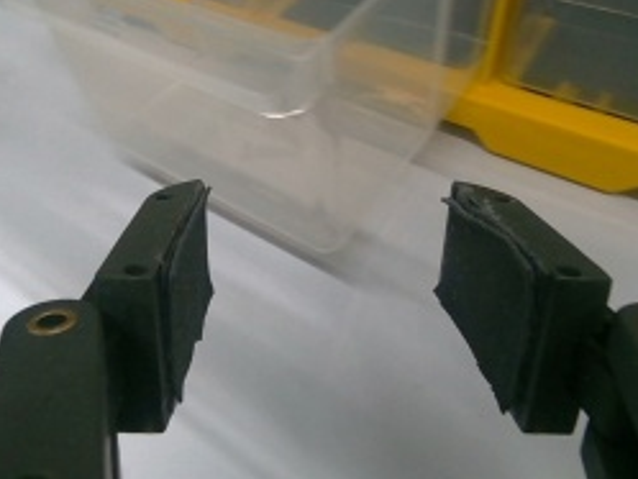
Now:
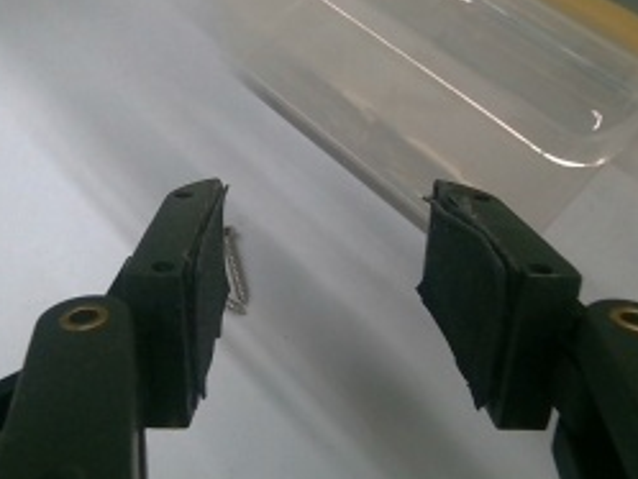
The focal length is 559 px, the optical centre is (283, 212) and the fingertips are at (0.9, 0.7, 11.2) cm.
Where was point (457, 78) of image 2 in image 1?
[303, 131]
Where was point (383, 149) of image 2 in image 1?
[252, 195]
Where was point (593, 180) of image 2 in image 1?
[405, 181]
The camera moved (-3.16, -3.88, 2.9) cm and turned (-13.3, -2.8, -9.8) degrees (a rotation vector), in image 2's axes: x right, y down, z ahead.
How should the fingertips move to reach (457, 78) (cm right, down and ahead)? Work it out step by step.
Same point in image 1: (303, 131)
Lens distortion: small
Corrected for the turn = (303, 131) rotated by (13.3, 2.8, 9.8) degrees = (359, -1)
Disparity in x = 359 - 457 = -98 px
Pixels from centre = 359 - 283 = 76 px
Depth = (focal length · move right - pixels from centre · move ahead) / disparity = (559 · (-3.16) - 76 · 2.9) / (-98) = (-1766.44 - 220.4) / (-98) = -1986.84 / (-98) = 20.3 cm
Right of the camera = (x - centre x) · depth / focal length = (457 - 283) · 20.3 / 559 = 6.3 cm
Down from the camera = (y - centre y) · depth / focal length = (78 - 212) · 20.3 / 559 = -4.9 cm
Offset = (right, down, depth) - fingertips = (6.3, -4.9, 20.3) - (0.9, 0.7, 11.2) = (5.4, -5.6, 9.1) cm
Between the fingers? no
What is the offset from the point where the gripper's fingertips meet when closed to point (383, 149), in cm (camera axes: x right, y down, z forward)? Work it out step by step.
Same point in image 1: (252, 195)
Lens distortion: small
Corrected for the turn = (252, 195) rotated by (13.3, 2.8, 9.8) degrees = (294, 60)
Disparity in x = 294 - 383 = -89 px
Pixels from centre = 294 - 283 = 11 px
Depth = (focal length · move right - pixels from centre · move ahead) / disparity = (559 · (-3.16) - 11 · 2.9) / (-89) = (-1766.44 - 31.9) / (-89) = -1798.34 / (-89) = 20.2 cm
Right of the camera = (x - centre x) · depth / focal length = (383 - 283) · 20.2 / 559 = 3.6 cm
Down from the camera = (y - centre y) · depth / focal length = (149 - 212) · 20.2 / 559 = -2.3 cm
Offset = (right, down, depth) - fingertips = (3.6, -2.3, 20.2) - (0.9, 0.7, 11.2) = (2.7, -3.0, 9.0) cm
Between the fingers? no
